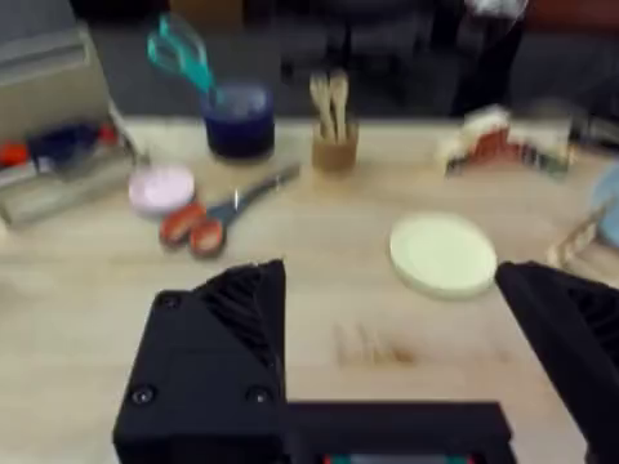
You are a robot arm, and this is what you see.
The distance between the lens and pixel (530, 102) is 251.4 cm.
The z-distance from the camera to pixel (580, 97) is 256.9 cm.
Looking at pixel (108, 411) and pixel (436, 209), what sits nearer the lens is pixel (108, 411).
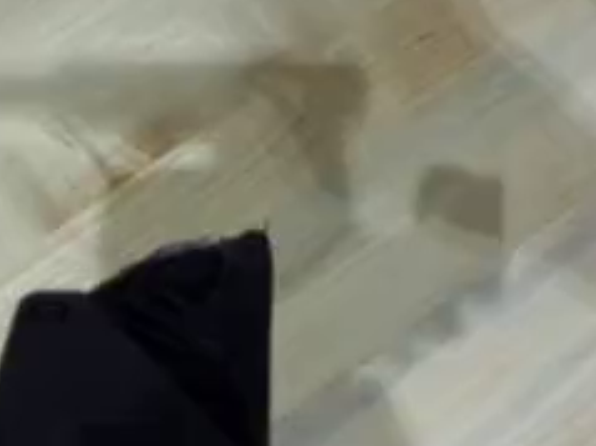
The distance between the lens and pixel (487, 215) is 45.8 cm.
The z-distance from the camera to pixel (41, 98) is 42.3 cm.
